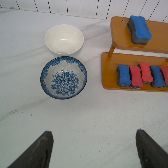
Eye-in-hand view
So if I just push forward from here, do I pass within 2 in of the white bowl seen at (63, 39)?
No.

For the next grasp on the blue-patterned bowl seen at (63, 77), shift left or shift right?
Left.

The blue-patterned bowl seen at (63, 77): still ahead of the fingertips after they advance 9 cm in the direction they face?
Yes.

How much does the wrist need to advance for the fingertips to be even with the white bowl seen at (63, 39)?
Approx. 0.320 m.

